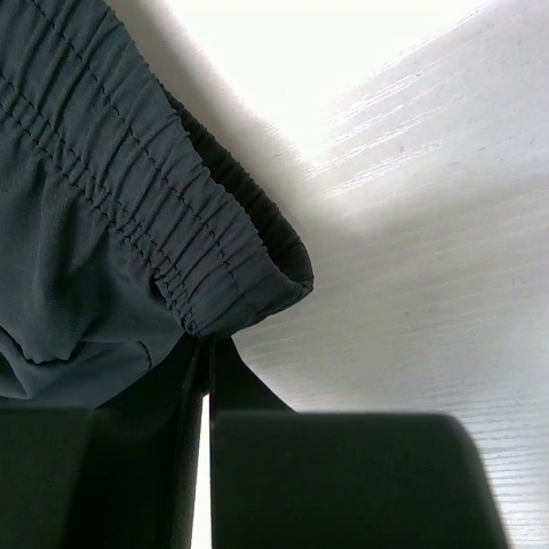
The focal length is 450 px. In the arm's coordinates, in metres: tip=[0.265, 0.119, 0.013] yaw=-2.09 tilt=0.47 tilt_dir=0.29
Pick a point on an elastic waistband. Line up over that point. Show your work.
Elastic waistband: at (205, 229)
Where the gripper would land: (214, 323)
Error right in the image ≈ 0.000 m
Error up in the image ≈ 0.039 m
Image right, in the arm's axes = (cos(yaw), sin(yaw)) = (cos(-2.09), sin(-2.09)) = (-0.496, -0.868)
Image up, in the arm's axes = (-sin(yaw), cos(yaw)) = (0.868, -0.496)
Move = error right × image right + error up × image up = 0.000 × (-0.496, -0.868) + 0.039 × (0.868, -0.496) = (0.034, -0.019) m
New position = tip + move = (0.265, 0.119) + (0.034, -0.019) = (0.299, 0.100) m
Distance to move = √(0.034² + (-0.019)²) = 0.039 m
Lined up before moving (within 0.02 m)? 0.039 ≥ 0.02, so no
